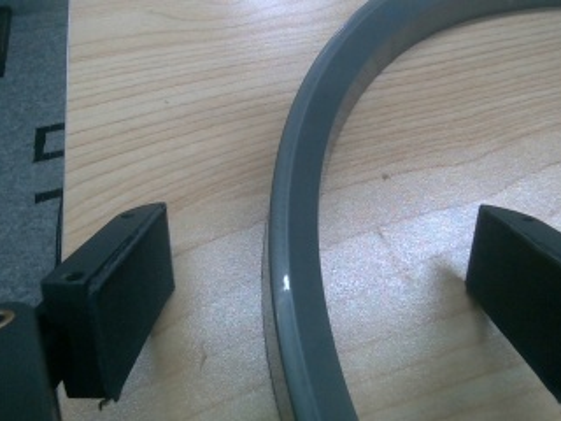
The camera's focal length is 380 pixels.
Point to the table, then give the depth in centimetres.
(177, 106), 13 cm

